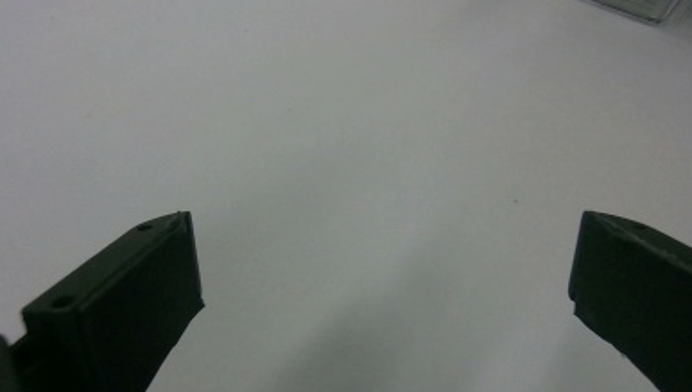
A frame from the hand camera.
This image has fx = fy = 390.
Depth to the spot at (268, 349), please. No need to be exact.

14 centimetres.

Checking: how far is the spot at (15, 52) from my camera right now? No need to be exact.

24 centimetres.

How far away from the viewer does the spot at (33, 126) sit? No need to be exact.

20 centimetres.

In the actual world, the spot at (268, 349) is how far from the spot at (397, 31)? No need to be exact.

22 centimetres.

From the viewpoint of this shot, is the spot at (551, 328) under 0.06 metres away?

No.

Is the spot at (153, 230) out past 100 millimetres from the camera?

No.

